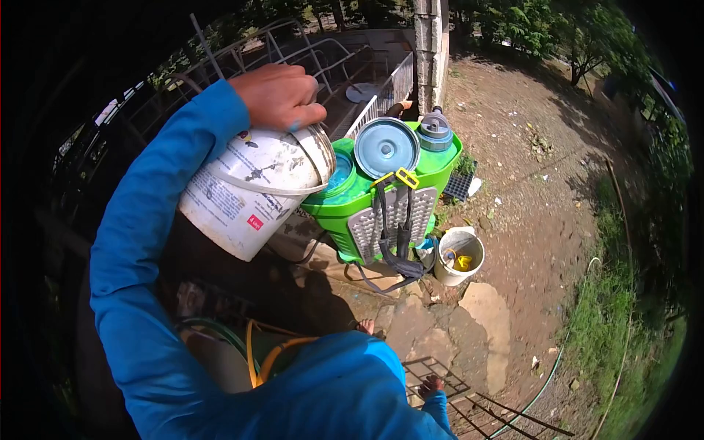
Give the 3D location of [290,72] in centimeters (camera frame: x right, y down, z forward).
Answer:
(-7.4, -17.5, 19.6)

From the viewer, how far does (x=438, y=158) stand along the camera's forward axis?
1.450ft

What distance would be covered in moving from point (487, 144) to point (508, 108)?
42.04 inches

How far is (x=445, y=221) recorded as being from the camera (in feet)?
5.639

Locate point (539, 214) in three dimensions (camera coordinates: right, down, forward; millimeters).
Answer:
(1771, -147, 1653)

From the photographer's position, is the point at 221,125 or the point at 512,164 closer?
the point at 221,125

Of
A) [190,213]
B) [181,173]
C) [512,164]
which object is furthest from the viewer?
[512,164]

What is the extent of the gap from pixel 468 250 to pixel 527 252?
2.367 ft

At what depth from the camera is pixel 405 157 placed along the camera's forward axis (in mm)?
437

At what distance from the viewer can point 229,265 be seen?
153.1cm

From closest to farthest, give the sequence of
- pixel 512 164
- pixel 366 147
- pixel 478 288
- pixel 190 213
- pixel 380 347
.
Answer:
pixel 190 213, pixel 366 147, pixel 380 347, pixel 478 288, pixel 512 164

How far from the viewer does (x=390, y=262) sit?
0.566 meters

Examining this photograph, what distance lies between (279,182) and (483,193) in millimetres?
2011

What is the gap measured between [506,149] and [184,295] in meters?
3.487

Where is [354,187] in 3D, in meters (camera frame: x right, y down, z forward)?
(-0.005, -0.086, 0.445)

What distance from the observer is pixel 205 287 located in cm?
149.7

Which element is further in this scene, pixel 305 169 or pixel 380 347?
pixel 380 347

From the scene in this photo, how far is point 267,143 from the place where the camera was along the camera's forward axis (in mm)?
228

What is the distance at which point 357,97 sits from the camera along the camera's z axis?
204.5 cm

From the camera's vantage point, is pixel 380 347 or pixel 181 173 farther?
pixel 380 347

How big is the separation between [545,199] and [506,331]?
1.453m

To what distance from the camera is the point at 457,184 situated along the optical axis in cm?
172.2

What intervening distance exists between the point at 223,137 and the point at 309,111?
94 millimetres
